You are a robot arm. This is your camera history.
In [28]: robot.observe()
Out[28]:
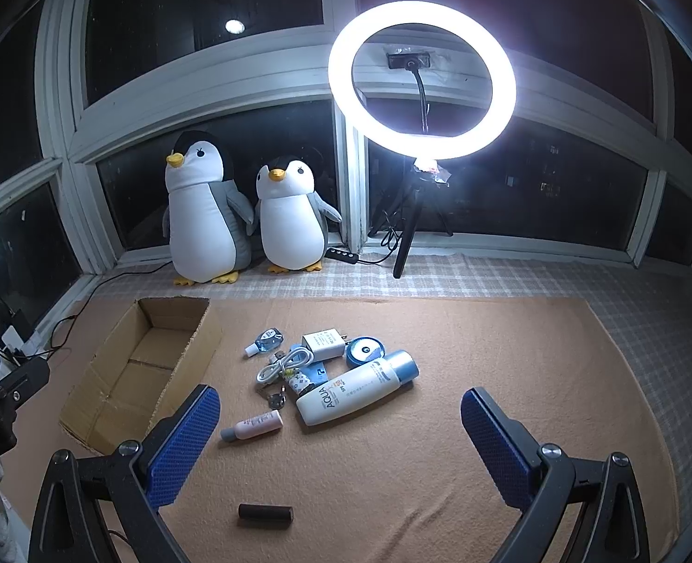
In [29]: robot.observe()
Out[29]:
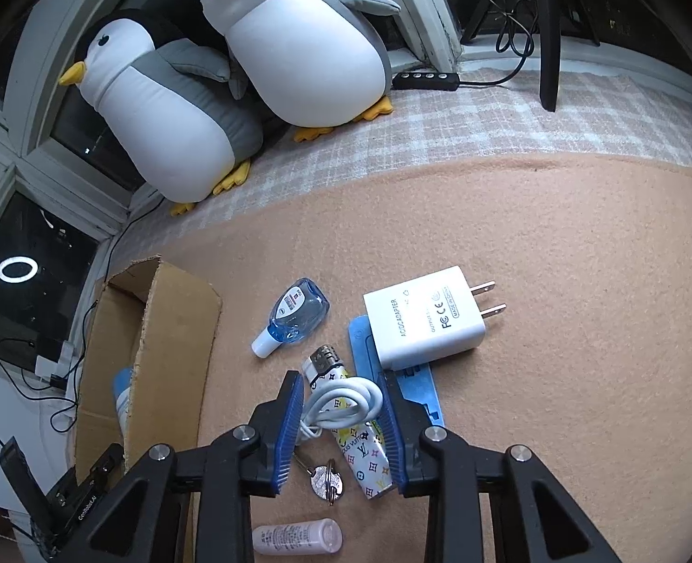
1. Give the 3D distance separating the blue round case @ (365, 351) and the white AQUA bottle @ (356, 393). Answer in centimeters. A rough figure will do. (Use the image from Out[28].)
7
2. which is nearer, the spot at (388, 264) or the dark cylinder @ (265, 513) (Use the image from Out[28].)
dark cylinder @ (265, 513)
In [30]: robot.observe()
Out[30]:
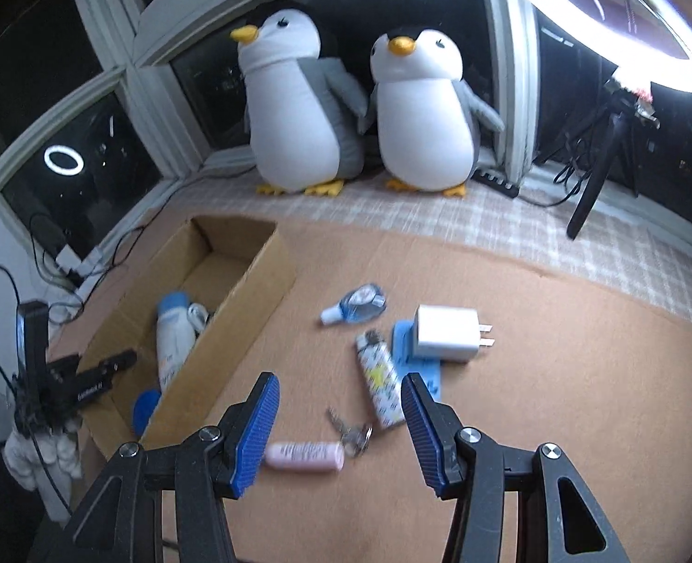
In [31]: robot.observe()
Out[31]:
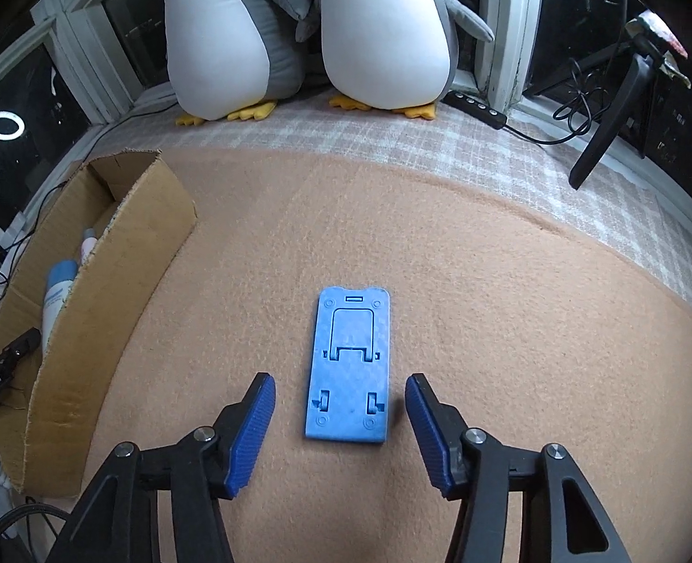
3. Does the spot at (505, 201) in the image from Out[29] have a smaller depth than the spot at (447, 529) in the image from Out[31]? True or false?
False
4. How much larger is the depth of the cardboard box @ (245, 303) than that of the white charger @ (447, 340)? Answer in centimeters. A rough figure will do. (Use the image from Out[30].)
4
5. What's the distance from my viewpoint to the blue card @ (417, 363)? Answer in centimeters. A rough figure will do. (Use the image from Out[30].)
20
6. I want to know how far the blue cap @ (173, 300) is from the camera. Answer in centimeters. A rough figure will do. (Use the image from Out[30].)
28
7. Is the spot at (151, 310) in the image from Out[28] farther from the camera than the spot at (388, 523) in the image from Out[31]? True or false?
True
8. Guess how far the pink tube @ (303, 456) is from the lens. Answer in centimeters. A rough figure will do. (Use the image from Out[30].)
16
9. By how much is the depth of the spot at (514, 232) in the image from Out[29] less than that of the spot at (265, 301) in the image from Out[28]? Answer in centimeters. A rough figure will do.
34
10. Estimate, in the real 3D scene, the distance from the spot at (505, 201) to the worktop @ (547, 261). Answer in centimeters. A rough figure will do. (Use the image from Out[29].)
5
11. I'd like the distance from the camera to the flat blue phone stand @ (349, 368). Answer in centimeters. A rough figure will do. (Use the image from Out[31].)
13
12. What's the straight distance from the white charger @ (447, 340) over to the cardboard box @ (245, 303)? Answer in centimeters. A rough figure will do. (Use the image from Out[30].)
16
